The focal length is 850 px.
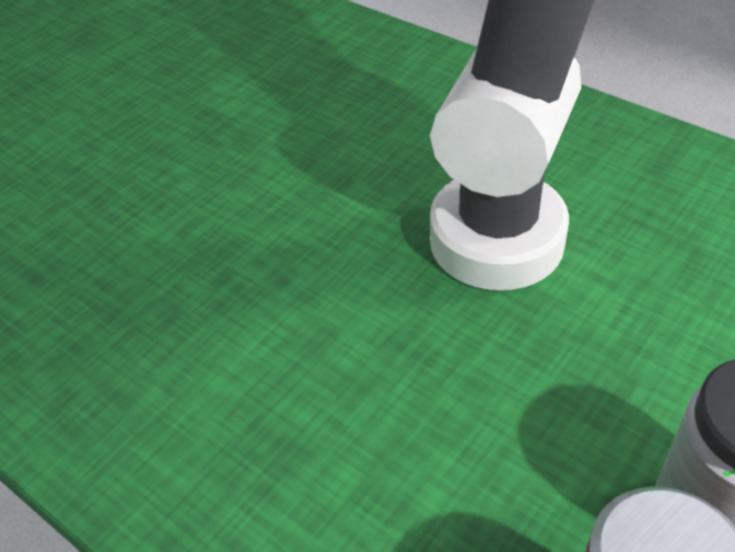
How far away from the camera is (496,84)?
0.507 metres

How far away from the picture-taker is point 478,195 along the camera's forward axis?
0.576 m

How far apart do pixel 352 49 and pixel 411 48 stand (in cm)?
5.8

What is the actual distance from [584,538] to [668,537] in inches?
5.32

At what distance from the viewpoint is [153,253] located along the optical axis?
656mm

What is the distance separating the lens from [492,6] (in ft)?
1.586

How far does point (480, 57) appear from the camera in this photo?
510mm

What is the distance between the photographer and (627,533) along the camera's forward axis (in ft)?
1.166

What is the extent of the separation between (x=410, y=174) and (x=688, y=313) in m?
0.245

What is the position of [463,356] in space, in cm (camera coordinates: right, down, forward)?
(6.5, 5.4, 57.3)

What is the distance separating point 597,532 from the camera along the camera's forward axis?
0.358m

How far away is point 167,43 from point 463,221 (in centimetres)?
41.6

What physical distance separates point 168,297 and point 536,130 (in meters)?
0.293

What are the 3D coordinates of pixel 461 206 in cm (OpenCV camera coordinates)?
(6.7, -5.0, 60.7)

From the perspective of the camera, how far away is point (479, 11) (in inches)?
85.85

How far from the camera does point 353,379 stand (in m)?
0.565

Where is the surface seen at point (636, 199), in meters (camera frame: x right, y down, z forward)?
(0.212, -0.060, 0.668)
